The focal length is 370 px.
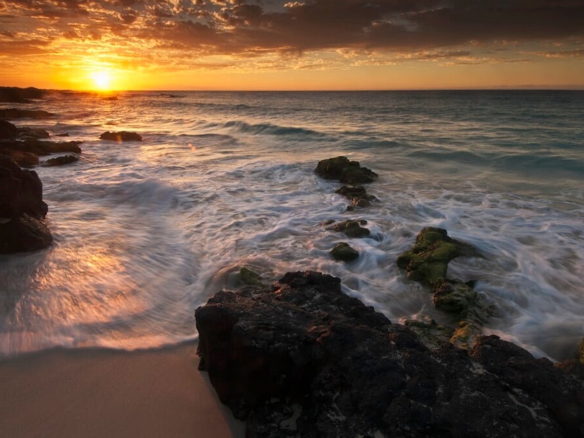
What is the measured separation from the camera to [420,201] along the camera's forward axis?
9663mm

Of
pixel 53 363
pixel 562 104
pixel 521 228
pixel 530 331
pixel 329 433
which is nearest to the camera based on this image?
pixel 329 433

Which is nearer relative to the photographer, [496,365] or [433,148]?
[496,365]

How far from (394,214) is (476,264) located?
256 cm

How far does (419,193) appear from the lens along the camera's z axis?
1050cm

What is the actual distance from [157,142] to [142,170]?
8.77 m

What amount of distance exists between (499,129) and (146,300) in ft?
88.6

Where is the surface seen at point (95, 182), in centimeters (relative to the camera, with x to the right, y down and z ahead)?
(-579, -107, 1083)

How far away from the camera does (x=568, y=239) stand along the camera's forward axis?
7183mm

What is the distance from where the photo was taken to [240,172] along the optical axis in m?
13.1

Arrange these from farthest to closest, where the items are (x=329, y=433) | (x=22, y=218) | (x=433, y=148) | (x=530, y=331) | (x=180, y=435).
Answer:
(x=433, y=148) > (x=22, y=218) > (x=530, y=331) > (x=180, y=435) > (x=329, y=433)

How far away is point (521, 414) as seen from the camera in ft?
8.35

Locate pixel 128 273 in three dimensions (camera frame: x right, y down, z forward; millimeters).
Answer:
(-2457, 817, 5535)

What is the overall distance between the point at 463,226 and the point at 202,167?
955 cm

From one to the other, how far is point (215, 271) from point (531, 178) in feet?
38.1

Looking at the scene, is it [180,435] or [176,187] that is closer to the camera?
[180,435]

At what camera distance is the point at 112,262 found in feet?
19.1

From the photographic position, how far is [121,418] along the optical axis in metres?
3.04

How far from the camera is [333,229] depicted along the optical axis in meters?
7.58

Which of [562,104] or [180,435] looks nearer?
[180,435]

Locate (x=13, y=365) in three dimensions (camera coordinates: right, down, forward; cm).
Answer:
(-270, 142, 356)

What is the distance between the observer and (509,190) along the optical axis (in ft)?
36.3

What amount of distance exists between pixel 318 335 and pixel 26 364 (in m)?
2.89
